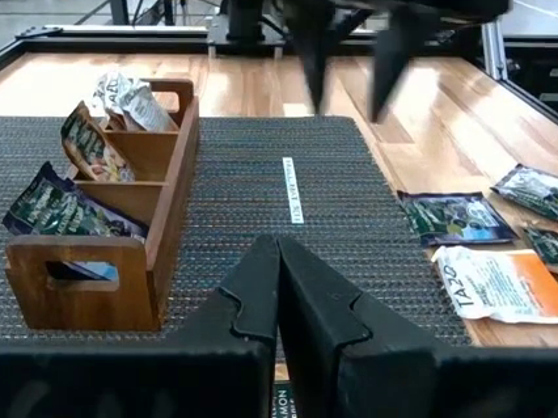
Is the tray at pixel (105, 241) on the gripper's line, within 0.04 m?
no
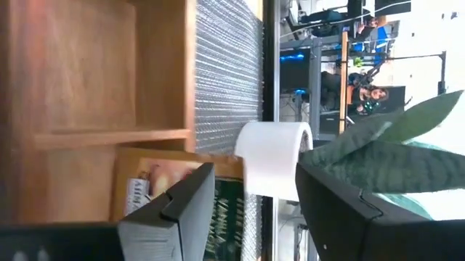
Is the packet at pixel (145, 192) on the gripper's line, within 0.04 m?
no
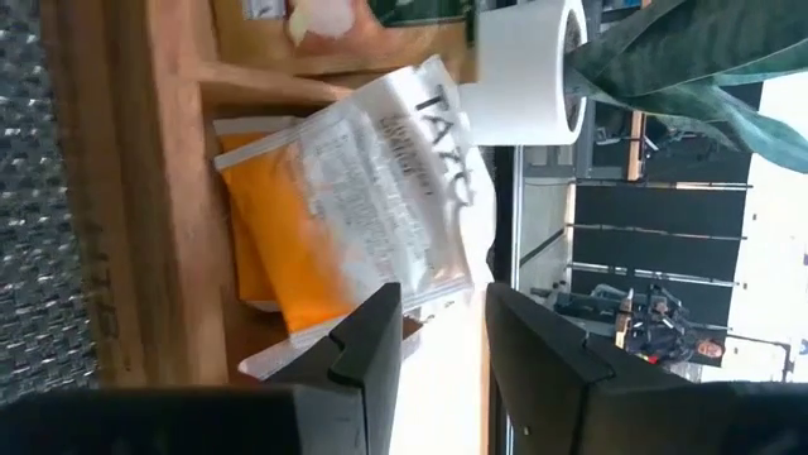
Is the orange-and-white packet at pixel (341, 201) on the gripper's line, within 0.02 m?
no
